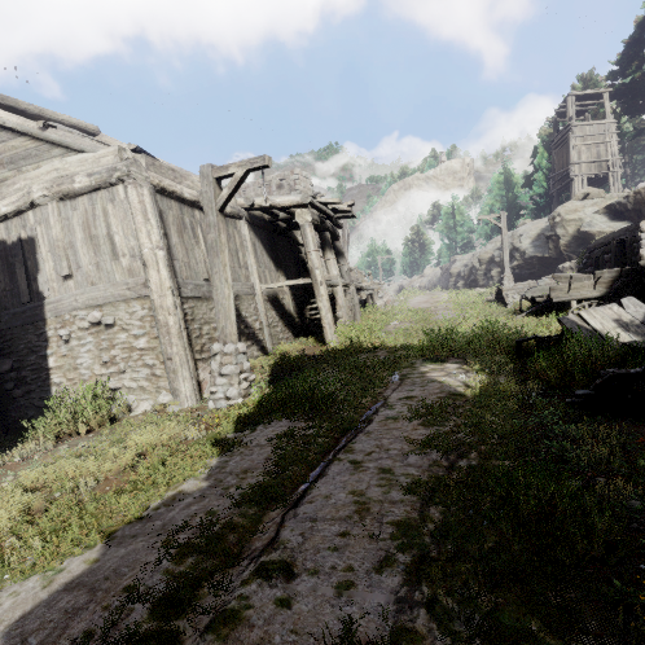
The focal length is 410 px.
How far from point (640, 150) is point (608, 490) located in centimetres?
5657

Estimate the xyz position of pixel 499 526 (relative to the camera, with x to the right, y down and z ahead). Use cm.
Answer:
(145, 166, 320)

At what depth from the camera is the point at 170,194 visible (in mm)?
10321

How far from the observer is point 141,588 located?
3.18 m

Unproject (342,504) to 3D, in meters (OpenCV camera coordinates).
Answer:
(0.21, 1.76, 3.91)

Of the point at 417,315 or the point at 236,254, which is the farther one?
the point at 417,315

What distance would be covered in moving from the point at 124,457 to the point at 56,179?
6916 mm

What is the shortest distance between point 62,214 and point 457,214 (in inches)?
2385

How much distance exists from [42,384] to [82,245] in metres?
3.32

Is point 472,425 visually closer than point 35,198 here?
Yes

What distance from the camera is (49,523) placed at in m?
4.53

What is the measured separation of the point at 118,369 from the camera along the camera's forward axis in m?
9.30

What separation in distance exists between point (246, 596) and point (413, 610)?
1.21 m

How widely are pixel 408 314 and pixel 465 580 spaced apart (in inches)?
570

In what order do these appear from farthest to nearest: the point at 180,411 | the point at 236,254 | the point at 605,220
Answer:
the point at 605,220 → the point at 236,254 → the point at 180,411

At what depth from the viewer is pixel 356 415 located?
6.46 meters

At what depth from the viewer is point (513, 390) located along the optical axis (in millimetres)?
6279

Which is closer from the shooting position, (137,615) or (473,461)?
(137,615)

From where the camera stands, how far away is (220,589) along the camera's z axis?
3051mm

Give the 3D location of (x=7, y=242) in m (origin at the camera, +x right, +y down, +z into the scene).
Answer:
(-7.20, -1.80, 10.14)

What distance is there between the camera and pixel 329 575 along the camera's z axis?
296 cm

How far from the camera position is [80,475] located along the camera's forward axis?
5.78 m

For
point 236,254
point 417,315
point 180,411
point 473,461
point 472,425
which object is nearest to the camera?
point 473,461
